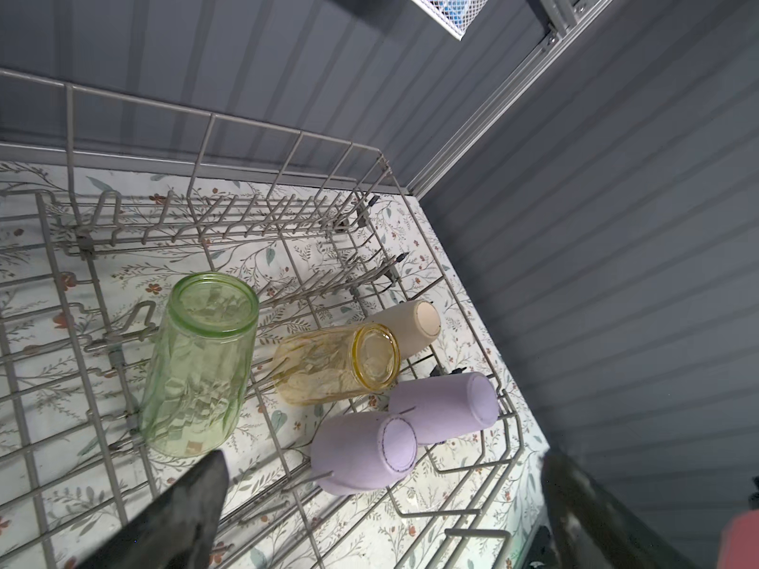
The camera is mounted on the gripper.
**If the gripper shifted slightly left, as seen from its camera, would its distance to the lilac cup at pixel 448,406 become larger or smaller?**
Larger

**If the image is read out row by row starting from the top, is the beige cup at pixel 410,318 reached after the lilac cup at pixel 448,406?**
No

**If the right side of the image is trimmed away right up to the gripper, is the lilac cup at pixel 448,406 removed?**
Yes

